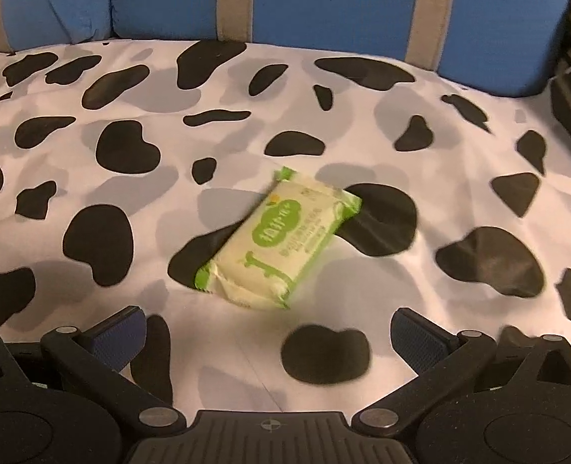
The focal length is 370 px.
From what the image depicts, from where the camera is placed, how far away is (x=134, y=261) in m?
0.237

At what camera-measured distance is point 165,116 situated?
0.336 metres

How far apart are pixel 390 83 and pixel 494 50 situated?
150 mm

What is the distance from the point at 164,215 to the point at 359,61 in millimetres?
264

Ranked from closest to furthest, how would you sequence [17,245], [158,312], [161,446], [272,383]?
1. [161,446]
2. [272,383]
3. [158,312]
4. [17,245]

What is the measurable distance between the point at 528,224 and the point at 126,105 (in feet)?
1.268

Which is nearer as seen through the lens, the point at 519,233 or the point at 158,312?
the point at 158,312

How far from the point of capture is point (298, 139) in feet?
1.047

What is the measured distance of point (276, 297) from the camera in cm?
20.8

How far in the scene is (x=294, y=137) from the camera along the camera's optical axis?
321 millimetres

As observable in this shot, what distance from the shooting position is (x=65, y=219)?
25.5cm

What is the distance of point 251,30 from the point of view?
0.387 meters

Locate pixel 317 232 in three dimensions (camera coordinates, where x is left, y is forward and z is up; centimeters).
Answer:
(-2.0, 23.3, 0.0)

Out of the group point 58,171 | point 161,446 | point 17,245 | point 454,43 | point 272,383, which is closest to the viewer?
point 161,446

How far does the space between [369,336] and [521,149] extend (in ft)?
0.897

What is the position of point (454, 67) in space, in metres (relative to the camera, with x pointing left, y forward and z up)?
(-0.198, 0.375, 0.187)

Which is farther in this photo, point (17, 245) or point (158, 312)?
point (17, 245)

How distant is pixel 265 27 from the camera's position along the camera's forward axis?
383 mm

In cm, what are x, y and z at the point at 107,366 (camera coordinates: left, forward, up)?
(3.8, 7.2, -3.0)

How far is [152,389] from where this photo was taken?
0.183 m

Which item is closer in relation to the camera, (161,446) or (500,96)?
(161,446)

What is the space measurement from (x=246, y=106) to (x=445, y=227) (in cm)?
21.5

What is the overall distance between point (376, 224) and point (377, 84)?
16.4 cm
